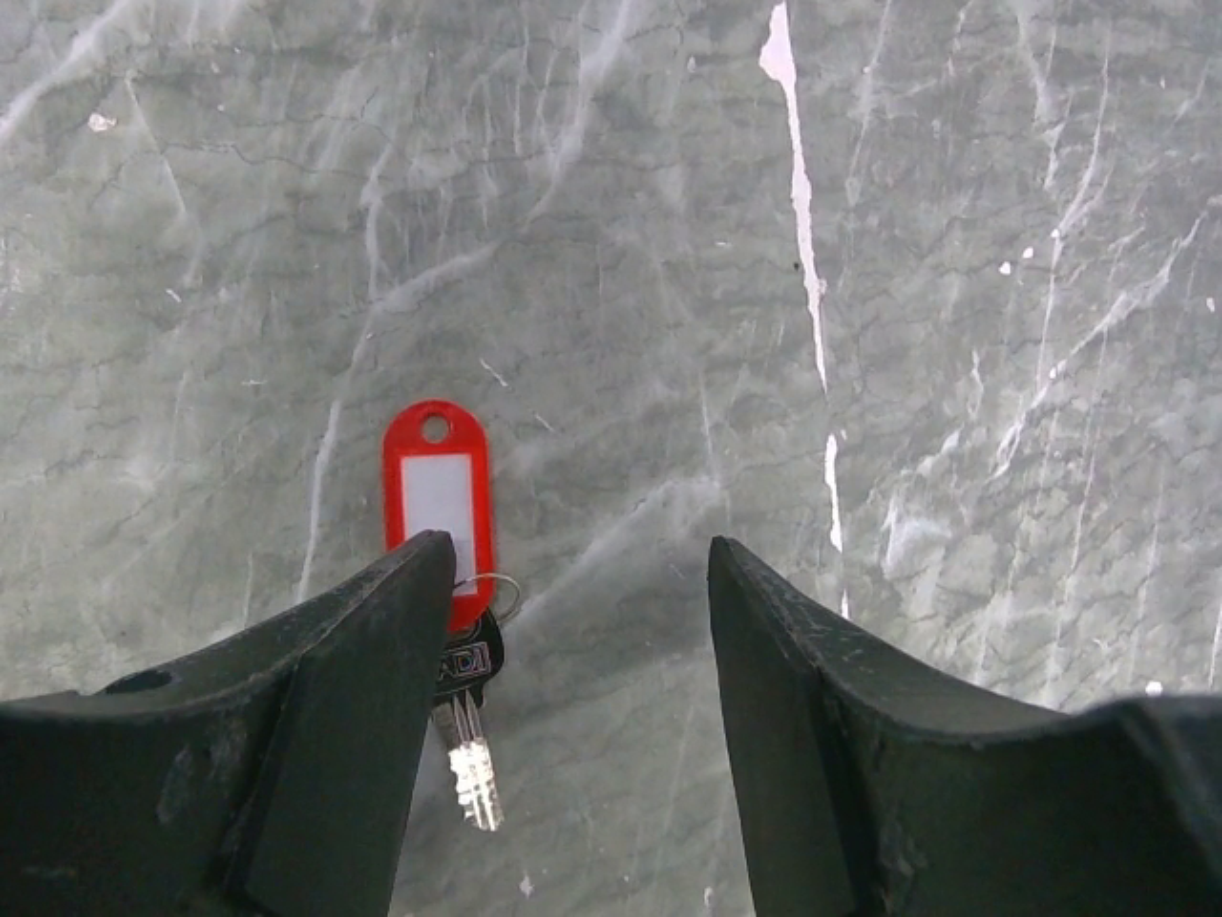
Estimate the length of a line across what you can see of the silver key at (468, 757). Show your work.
True size ≈ 3.1 cm
Opposite edges: (450, 700), (492, 829)
Apparent size = √((492 - 450)² + (829 - 700)²) = 136 px
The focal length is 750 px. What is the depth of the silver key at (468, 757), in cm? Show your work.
Depth = focal length · true size / apparent size = 750 · 3.1 / 136 = 17.1 cm
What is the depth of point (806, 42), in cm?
19.5
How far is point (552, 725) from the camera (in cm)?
16.9
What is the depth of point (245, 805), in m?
0.069
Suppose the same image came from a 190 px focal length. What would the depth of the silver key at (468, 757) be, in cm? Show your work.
Depth = focal length · true size / apparent size = 190 · 3.1 / 136 = 4.3 cm
